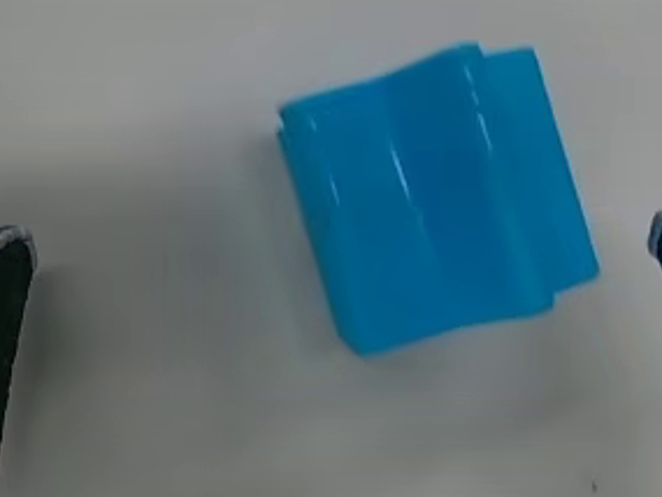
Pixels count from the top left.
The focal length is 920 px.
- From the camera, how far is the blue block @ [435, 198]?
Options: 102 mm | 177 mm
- 102 mm
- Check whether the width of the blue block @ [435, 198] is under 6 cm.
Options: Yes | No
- Yes
